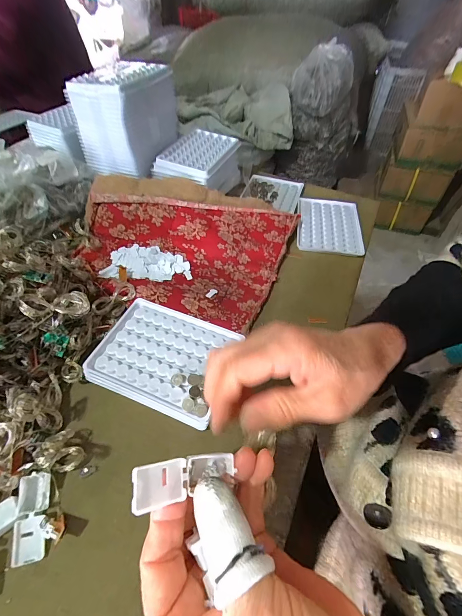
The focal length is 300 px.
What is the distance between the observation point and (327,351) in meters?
0.19

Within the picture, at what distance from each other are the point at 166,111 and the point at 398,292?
41.6cm

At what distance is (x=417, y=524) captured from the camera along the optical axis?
174mm

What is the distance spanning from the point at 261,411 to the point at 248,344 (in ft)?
0.14

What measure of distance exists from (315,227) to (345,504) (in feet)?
1.16

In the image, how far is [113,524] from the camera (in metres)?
0.23

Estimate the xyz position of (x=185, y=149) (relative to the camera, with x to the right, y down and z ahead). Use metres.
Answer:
(-0.071, -0.246, 0.468)

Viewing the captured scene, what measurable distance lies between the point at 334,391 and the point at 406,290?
17.9 cm

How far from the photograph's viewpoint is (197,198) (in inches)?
17.01

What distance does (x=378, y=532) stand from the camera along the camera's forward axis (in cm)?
23.5

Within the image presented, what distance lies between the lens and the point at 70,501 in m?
0.23

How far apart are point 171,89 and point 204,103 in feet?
4.71

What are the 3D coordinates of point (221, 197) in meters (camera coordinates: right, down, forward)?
(-0.014, -0.162, 0.441)

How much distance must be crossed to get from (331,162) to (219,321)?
1618mm

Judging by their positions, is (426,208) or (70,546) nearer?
(70,546)

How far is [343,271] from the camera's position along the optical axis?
413mm

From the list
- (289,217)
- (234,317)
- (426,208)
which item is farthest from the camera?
(426,208)

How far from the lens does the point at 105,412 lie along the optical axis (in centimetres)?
27.7

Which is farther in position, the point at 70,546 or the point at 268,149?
the point at 268,149

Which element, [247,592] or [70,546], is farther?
[70,546]

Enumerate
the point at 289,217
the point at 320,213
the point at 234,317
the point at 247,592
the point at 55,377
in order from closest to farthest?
the point at 247,592
the point at 55,377
the point at 234,317
the point at 289,217
the point at 320,213

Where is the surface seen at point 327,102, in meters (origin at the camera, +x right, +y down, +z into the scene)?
(0.437, -0.930, 1.361)

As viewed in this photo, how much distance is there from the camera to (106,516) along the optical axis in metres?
0.23
